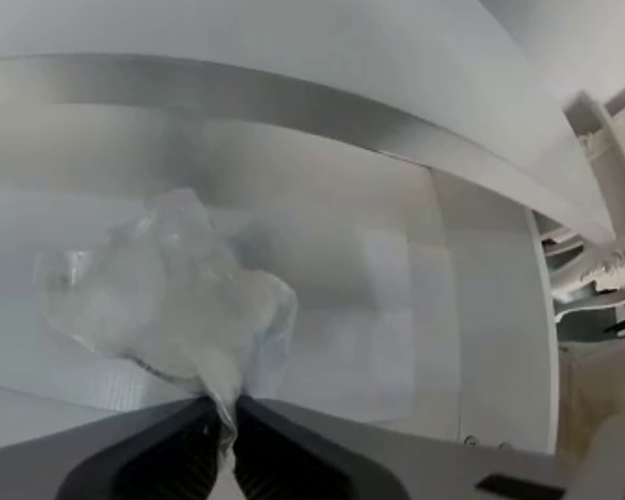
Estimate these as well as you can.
Weighing the open desk drawer near (415, 291) against pixel (344, 315) for camera distance, the nearer is pixel (344, 315).
Of pixel (361, 376) and pixel (407, 234), the one nearer the lens is pixel (361, 376).
The distance of the open desk drawer near (415, 291) from pixel (344, 315) is about 2.9 inches.
